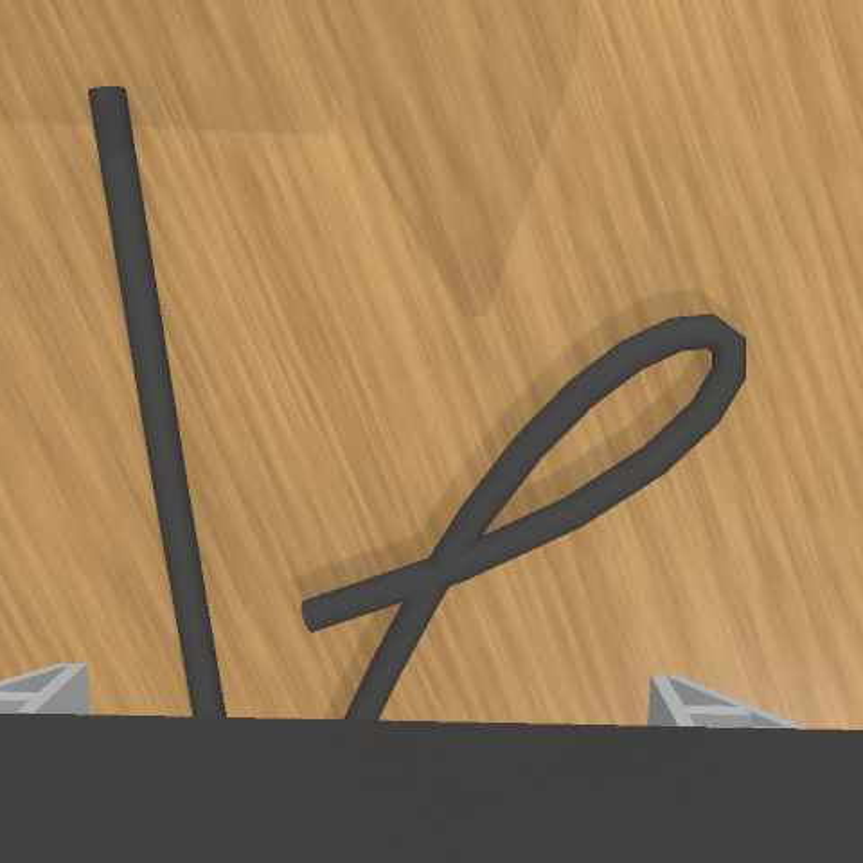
Input: For alignment with pixel (17, 45), is a rightward move of the end effector required? Answer yes or no.
Output: No.
Input: Does the extended centerline of the gripper come within 1 centimetre of pixel (461, 387)? Answer yes or no.
Output: No.
Input: From the tips of the fingers, how far forward along the approach axis is pixel (17, 45)?
Output: 5.3 centimetres.
Input: What's the approach distance from the fingertips to pixel (461, 387)?
Output: 5.0 centimetres.
